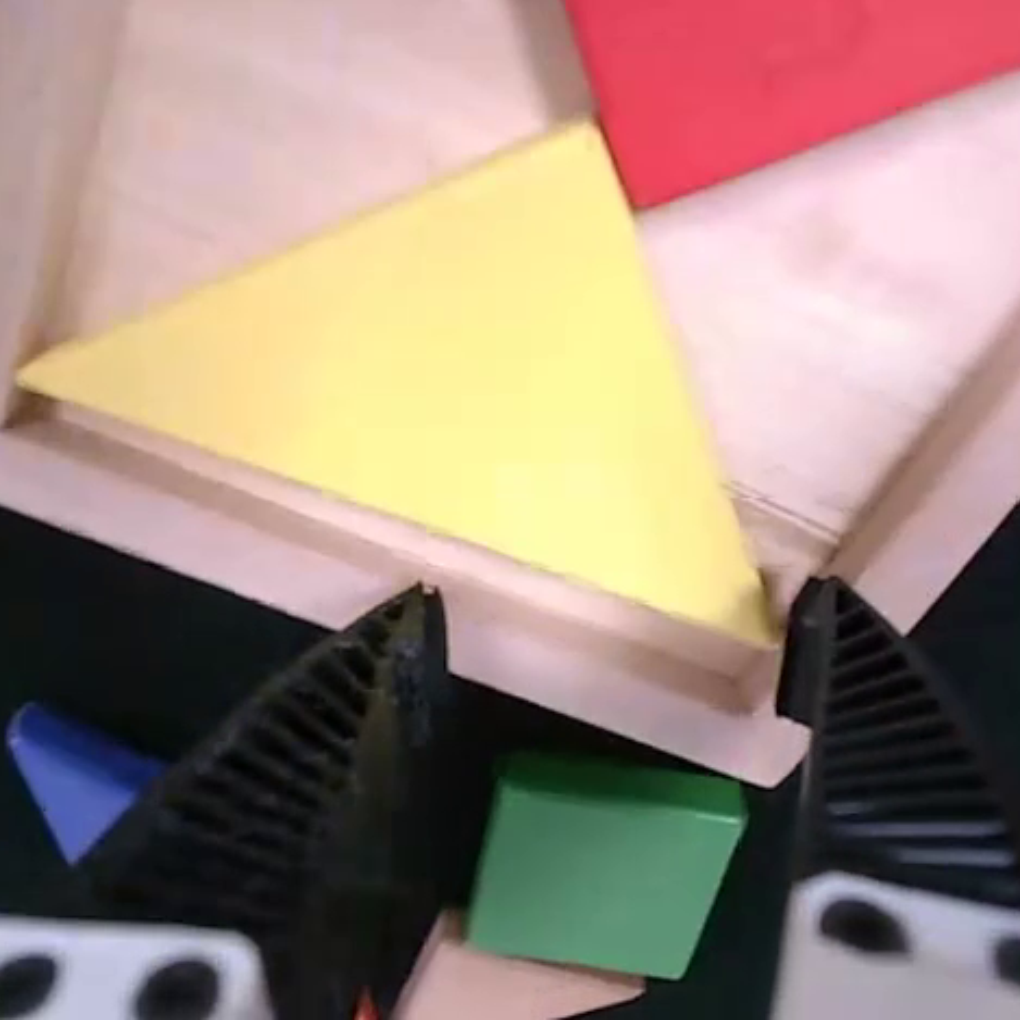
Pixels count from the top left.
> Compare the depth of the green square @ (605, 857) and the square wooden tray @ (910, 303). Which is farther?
It's the green square.
